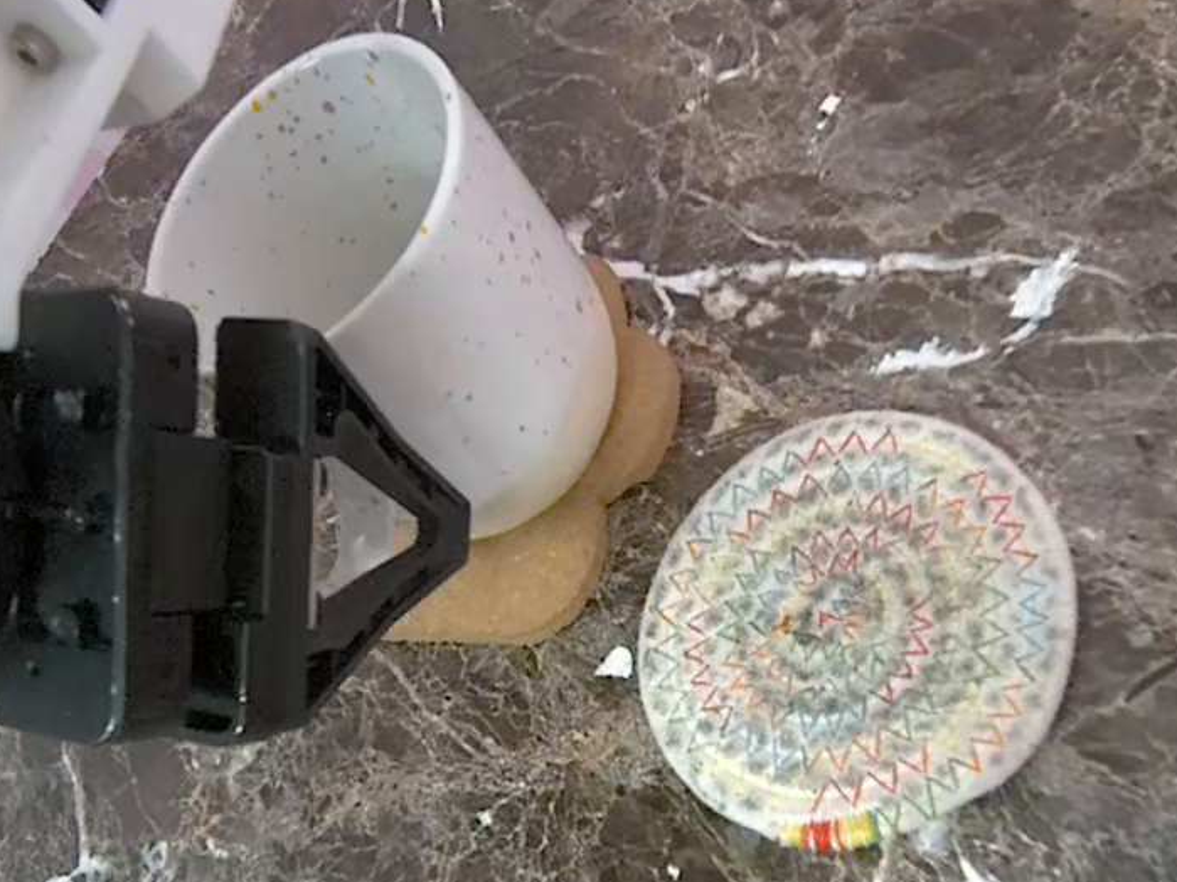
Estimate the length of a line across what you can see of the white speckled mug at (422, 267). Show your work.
Actual span ≈ 11.7 cm
Opposite edges: (217, 126), (612, 398)
Span in the image = √((612 - 217)² + (398 - 126)²) = 480 px
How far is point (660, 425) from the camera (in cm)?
31.8
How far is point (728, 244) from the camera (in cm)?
34.0
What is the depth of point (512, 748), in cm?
30.6
